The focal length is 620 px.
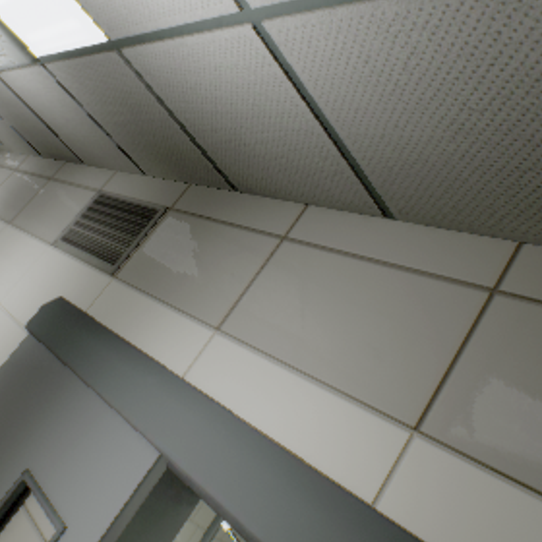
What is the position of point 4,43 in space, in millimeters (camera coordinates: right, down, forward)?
(-1513, -1289, 3254)

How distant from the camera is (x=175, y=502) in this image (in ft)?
7.73

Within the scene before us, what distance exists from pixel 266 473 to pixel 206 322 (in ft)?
2.97

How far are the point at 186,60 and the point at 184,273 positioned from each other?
3.58 ft

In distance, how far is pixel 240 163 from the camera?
2827mm

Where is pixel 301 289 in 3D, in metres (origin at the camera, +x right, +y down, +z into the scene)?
(0.11, 0.06, 2.49)

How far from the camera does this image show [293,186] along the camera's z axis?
270 cm

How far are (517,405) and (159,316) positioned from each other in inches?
64.8

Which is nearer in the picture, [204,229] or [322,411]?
[322,411]

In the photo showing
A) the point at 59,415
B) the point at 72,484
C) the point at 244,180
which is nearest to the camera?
the point at 72,484

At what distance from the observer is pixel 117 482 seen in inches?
90.0

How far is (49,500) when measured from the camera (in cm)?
242

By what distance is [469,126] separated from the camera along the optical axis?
1.69 m

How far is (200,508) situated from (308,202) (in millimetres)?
4695

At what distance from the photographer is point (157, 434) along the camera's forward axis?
225 centimetres

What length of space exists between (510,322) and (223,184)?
1703 mm

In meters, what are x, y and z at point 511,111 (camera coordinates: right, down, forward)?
(0.59, -0.40, 1.55)

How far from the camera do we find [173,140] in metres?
3.10

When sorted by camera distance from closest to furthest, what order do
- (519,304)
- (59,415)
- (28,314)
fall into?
(519,304) < (59,415) < (28,314)

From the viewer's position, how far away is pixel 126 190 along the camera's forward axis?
13.1 ft

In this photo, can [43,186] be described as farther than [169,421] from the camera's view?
Yes

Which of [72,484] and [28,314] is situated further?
[28,314]

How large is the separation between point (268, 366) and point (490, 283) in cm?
83
